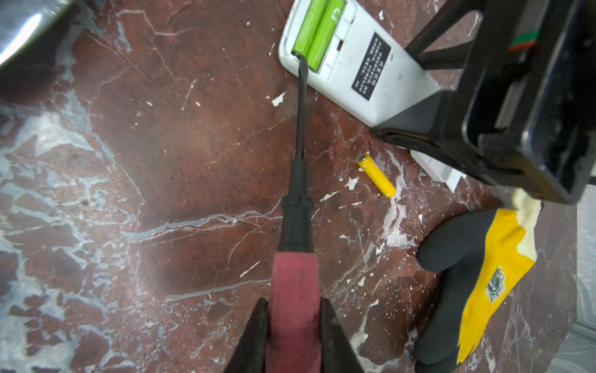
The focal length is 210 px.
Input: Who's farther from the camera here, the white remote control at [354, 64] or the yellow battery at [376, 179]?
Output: yellow battery
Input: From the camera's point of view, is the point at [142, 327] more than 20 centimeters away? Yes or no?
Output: No.
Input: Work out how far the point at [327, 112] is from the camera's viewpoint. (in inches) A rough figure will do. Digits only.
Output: 6
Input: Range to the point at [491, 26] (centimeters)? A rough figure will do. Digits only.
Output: 8
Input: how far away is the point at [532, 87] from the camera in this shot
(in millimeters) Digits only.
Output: 69
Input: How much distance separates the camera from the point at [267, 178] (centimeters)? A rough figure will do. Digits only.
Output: 14
